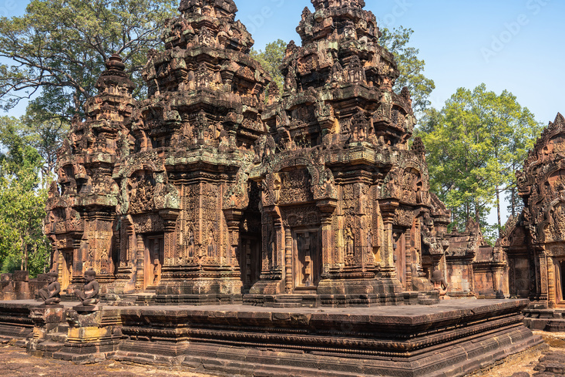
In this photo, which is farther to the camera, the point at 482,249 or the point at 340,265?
the point at 482,249

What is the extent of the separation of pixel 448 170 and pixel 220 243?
20.3m

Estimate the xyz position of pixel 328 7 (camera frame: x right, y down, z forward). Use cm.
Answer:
(117, -457, 1433)

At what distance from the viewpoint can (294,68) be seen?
14166mm

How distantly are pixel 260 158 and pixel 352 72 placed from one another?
311 cm

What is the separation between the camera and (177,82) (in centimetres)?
1620

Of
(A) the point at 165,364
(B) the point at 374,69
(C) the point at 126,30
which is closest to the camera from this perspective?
(A) the point at 165,364

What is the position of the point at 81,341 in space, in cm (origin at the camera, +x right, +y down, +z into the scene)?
(-392, 297, 1165)

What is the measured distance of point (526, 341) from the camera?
1171cm

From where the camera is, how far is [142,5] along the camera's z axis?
1233 inches

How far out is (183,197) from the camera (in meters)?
15.0

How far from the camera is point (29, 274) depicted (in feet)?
105

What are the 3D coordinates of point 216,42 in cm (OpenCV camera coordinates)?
(-187, -415, 1631)

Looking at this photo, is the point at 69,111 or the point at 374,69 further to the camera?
the point at 69,111

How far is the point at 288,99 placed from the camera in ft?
44.7

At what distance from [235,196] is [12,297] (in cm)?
1483

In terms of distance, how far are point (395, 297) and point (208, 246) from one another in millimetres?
5242

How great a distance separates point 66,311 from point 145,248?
352 centimetres

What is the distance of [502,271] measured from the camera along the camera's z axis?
2139 centimetres

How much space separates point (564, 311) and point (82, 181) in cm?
1580

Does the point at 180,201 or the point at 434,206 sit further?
the point at 434,206

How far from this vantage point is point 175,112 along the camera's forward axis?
15.4 m

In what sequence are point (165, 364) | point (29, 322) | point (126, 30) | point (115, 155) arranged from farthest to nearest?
point (126, 30)
point (115, 155)
point (29, 322)
point (165, 364)
